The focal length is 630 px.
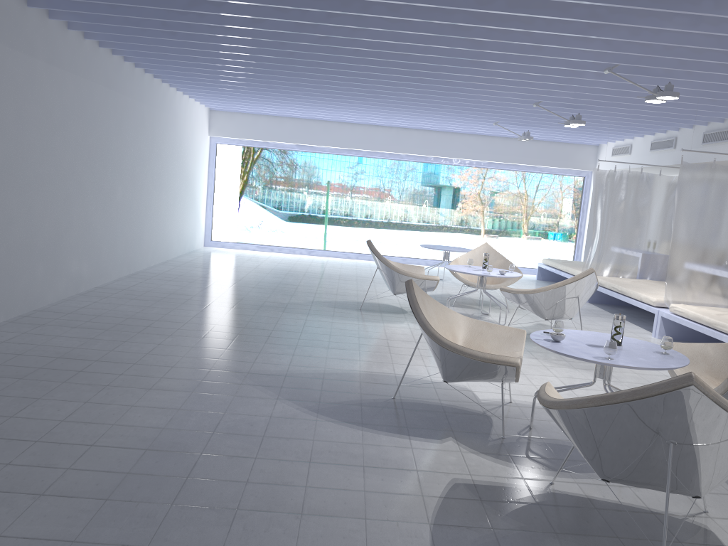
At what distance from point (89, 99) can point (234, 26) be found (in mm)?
2078

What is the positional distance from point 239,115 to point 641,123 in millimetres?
6615

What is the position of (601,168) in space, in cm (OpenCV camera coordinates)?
(421, -186, 1119)

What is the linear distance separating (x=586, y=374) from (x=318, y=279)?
4.52 m

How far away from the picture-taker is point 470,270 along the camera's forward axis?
21.9ft

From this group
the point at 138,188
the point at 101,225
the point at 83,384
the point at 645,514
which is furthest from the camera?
the point at 138,188

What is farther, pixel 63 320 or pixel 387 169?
pixel 387 169

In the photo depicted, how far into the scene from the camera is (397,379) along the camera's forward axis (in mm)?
4354

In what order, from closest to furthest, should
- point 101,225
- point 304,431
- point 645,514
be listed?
point 645,514 → point 304,431 → point 101,225

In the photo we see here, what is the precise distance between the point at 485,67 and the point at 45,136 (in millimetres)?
3898

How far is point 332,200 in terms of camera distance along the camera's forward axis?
13.2 m

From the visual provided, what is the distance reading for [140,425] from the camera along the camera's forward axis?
10.4ft

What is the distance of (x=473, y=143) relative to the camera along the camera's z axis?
11.3 m

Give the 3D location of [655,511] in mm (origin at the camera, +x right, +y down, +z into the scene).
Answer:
(1263, 1035, 2736)

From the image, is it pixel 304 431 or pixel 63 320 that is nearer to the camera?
pixel 304 431

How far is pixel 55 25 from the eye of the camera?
17.7 feet

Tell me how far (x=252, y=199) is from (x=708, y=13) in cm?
1045

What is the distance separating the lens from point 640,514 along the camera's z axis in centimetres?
270

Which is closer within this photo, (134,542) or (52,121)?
(134,542)

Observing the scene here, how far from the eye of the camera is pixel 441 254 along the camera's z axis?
43.9 ft

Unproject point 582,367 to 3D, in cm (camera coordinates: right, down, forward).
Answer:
(179, 77, 515)

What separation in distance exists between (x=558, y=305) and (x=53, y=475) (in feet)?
14.9

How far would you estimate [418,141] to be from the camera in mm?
11325
